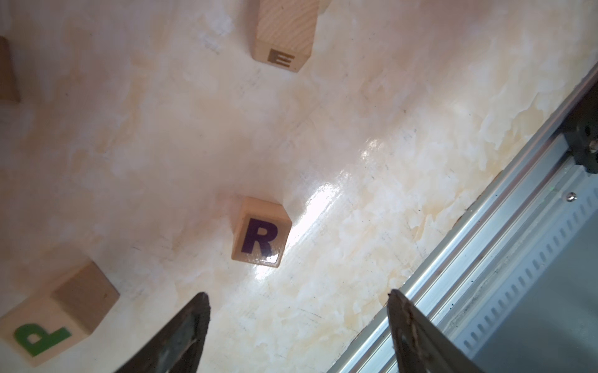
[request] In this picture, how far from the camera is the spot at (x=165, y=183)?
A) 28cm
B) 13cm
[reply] B
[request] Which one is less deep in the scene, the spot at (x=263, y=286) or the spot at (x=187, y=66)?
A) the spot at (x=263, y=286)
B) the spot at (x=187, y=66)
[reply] B
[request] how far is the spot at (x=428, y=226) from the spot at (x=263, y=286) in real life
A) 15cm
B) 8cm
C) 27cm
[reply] A
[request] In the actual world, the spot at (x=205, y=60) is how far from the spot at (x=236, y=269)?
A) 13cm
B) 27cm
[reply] A
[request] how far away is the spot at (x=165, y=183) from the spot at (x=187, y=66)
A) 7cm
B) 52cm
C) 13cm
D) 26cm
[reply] A
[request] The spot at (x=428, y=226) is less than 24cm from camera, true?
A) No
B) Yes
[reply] B
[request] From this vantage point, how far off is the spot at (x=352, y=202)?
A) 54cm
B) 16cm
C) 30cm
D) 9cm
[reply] B
